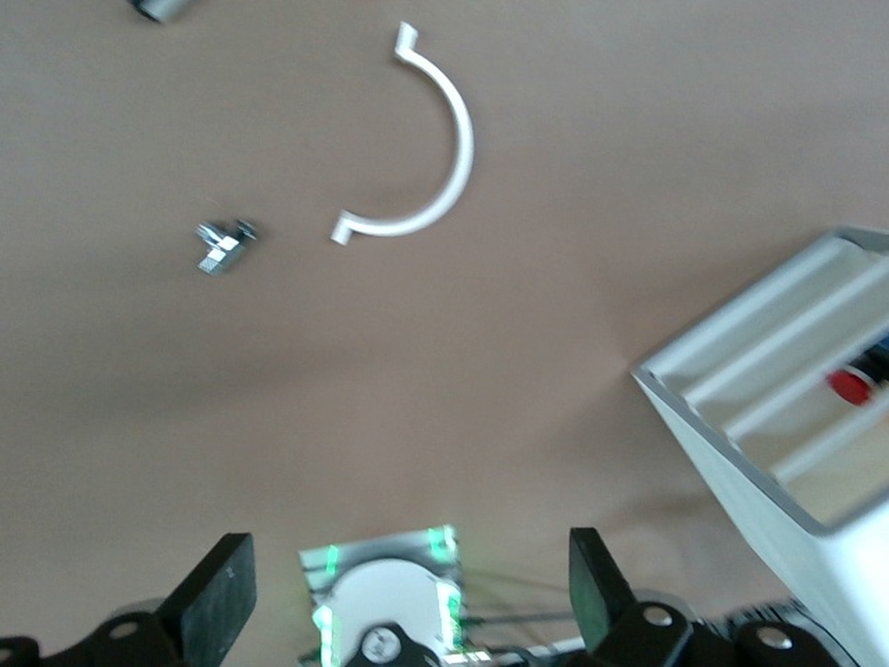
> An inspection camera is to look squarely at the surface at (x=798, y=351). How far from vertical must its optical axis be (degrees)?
74
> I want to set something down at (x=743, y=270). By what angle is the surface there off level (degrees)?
0
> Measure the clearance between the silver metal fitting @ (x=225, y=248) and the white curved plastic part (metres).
0.07
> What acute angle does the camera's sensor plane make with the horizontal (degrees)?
23
